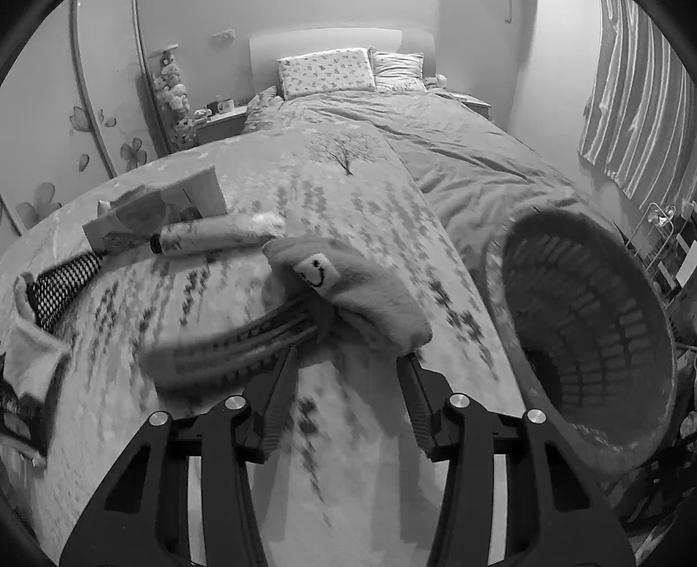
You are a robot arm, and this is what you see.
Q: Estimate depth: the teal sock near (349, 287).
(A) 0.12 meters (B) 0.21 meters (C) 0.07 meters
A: (A)
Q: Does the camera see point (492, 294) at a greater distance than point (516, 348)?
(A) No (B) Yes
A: (B)
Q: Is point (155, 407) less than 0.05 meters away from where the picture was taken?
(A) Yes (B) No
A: (B)
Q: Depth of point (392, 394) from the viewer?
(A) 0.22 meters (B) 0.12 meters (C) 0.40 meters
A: (B)
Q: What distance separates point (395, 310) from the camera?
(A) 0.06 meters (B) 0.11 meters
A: (B)
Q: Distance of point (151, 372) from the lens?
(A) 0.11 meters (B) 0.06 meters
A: (A)
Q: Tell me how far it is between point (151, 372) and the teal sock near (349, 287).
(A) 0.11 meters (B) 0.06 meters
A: (A)
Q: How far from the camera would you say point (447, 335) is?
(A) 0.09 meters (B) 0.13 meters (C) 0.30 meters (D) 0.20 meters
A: (B)
